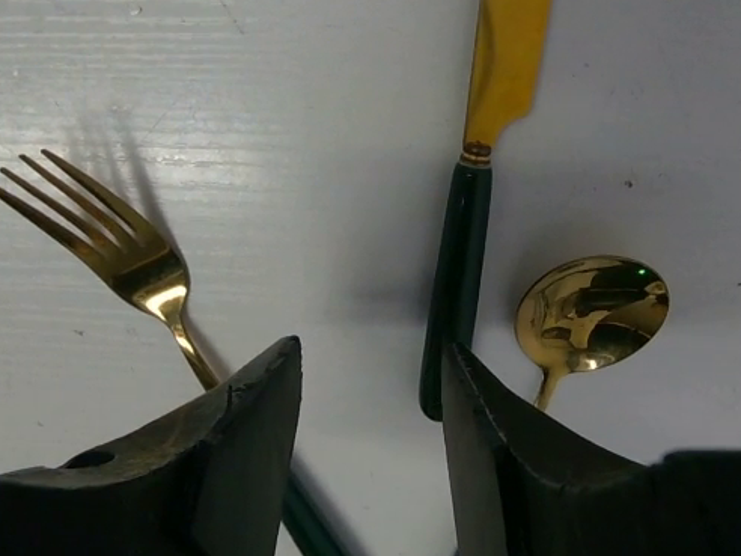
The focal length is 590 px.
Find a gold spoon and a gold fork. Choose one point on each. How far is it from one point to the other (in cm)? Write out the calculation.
Gold spoon: at (594, 311), depth ≈ 16.2 cm
Gold fork: at (122, 247), depth ≈ 16.0 cm
Offset across the image ≈ 13.0 cm
Depth offset = 16.2 − 16.0 = 0.2 cm
Total distance = √(offset across the image² + depth offset²) = √(13.0² + 0.2²) = 13.0 cm
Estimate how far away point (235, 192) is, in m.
0.156
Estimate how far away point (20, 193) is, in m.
0.154
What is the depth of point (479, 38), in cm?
13.7
